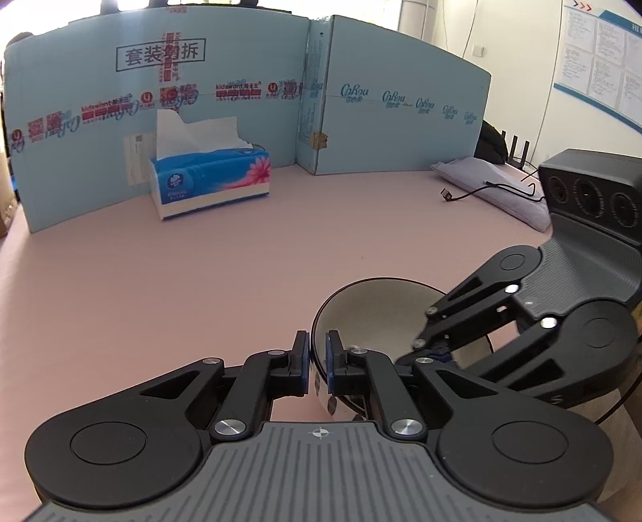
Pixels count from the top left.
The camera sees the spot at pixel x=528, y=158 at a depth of 61.6 inches.
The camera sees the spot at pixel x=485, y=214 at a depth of 18.5 inches.
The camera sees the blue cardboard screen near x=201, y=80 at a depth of 13.5 inches.
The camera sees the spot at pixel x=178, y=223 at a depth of 13.1 inches.
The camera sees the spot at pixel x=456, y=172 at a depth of 21.7 inches.
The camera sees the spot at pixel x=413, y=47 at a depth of 16.4 inches.
